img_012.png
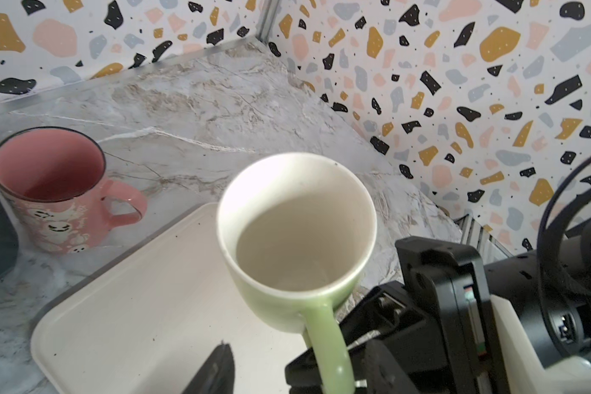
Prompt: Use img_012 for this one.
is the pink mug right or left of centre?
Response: left

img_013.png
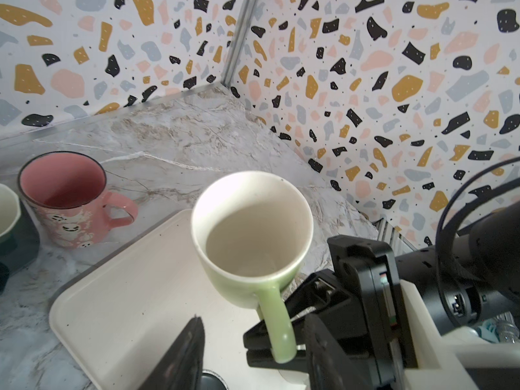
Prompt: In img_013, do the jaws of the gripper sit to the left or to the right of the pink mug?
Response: right

